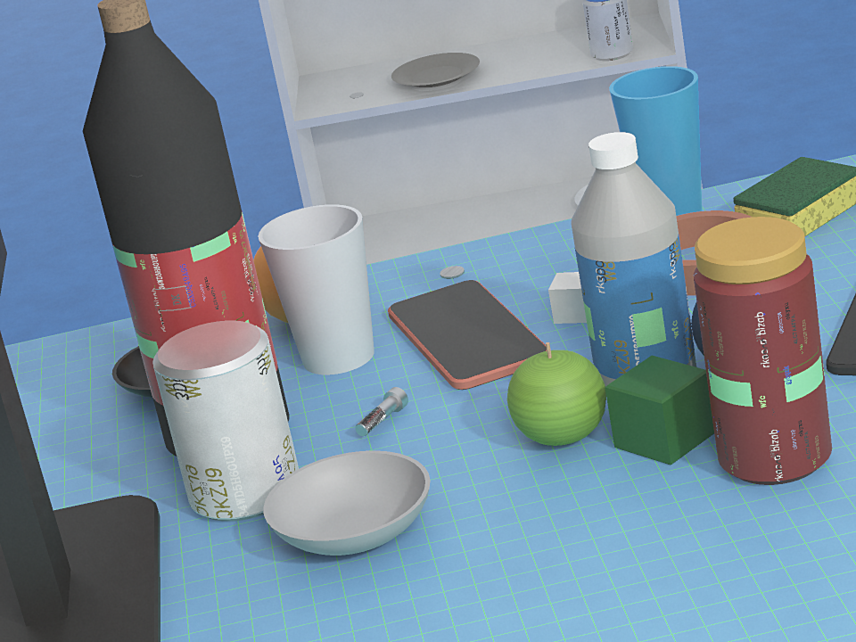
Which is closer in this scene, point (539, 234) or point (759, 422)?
point (759, 422)

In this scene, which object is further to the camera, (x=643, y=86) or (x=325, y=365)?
(x=643, y=86)

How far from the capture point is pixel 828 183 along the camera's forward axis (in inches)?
62.29

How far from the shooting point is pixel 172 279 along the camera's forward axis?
136.2cm

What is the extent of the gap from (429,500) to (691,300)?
0.964 feet

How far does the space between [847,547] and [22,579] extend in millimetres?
479

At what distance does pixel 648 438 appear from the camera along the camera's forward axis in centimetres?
131.2

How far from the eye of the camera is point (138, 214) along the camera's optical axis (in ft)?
4.413

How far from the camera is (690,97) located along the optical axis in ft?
5.189

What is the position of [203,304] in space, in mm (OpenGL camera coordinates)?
(-146, 11, -1372)

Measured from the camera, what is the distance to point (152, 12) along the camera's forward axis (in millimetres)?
5034

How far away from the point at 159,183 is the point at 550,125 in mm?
2276

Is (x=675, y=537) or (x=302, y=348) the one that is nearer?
(x=675, y=537)

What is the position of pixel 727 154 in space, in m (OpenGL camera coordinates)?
(0.514, 0.286, -3.627)

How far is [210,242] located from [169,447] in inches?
6.38

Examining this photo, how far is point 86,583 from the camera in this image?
1.287m

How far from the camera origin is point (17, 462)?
1209 mm
